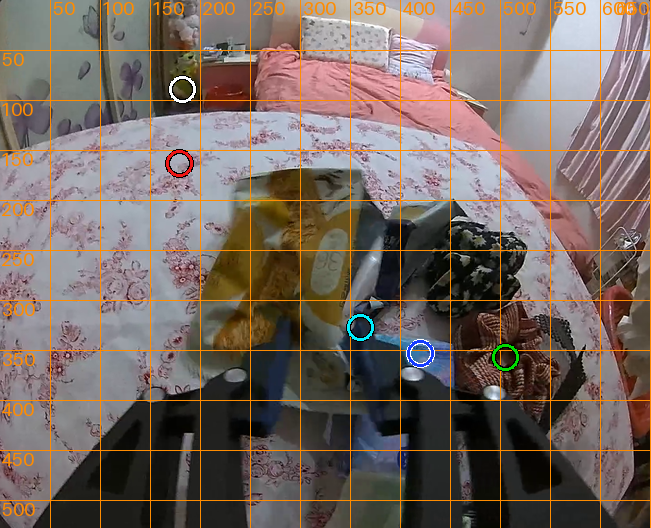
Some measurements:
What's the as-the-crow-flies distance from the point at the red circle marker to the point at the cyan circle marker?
21.7 centimeters

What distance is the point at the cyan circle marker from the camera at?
10.4 centimeters

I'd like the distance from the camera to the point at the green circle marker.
13.6 centimeters

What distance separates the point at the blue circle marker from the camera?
12.9 centimeters

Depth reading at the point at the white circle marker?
155.8 centimeters

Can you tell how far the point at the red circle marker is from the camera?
21.5 centimeters

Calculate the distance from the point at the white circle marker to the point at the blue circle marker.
226.3 centimeters

